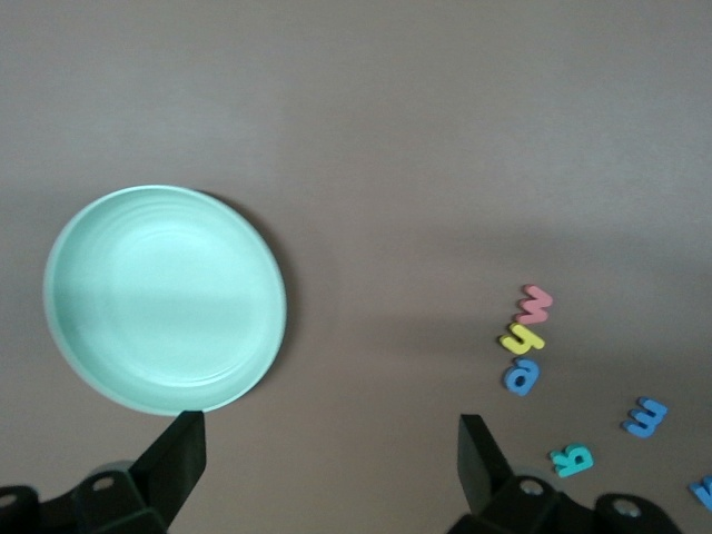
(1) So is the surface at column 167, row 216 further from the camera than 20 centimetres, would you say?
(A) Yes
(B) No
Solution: A
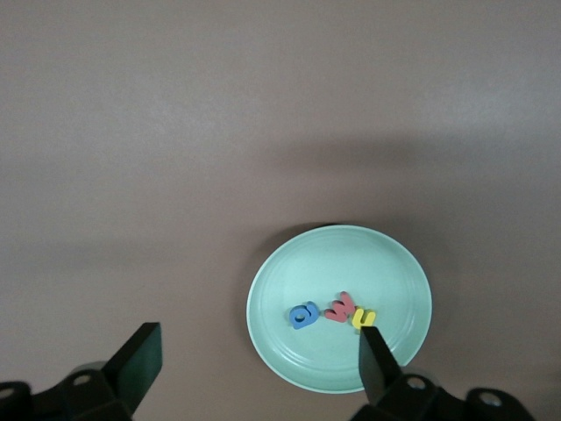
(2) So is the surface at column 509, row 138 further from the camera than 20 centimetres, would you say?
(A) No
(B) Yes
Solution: B
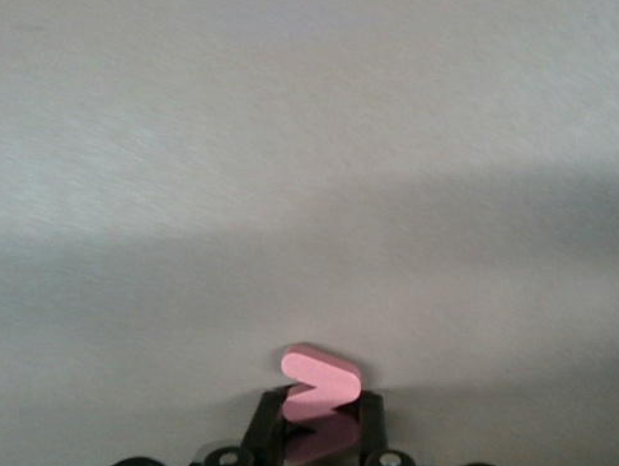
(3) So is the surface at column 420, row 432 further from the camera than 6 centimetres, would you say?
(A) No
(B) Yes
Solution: B
